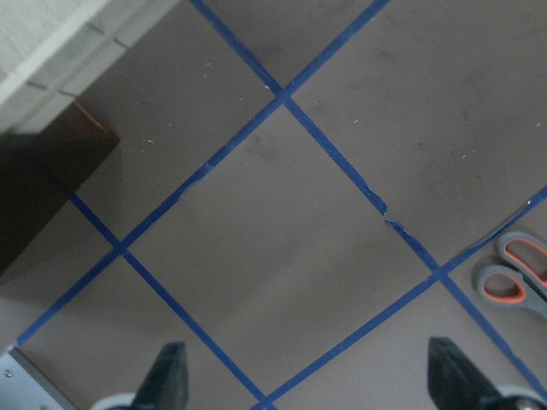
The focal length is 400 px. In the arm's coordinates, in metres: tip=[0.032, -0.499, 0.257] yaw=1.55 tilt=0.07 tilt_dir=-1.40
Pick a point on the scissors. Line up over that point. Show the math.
Scissors: at (528, 290)
Where the gripper would land: (306, 232)
Gap right in the picture ≈ 0.217 m
Gap up in the picture ≈ -0.058 m
Picture right, in the arm's axes = (cos(yaw), sin(yaw)) = (cos(1.55), sin(1.55)) = (0.021, 1.000)
Picture up, in the arm's axes = (-sin(yaw), cos(yaw)) = (-1.000, 0.021)
Move = gap right · picture right + gap up · picture up = 0.217 · (0.021, 1.000) + (-0.058) · (-1.000, 0.021) = (0.063, 0.216) m
Goal = tip + move = (0.032, -0.499) + (0.063, 0.216) = (0.095, -0.283) m
Length of the move = √(0.063² + 0.216²) = 0.225 m
Lined up before the move (within 0.02 m)? 0.225 ≥ 0.02, so no
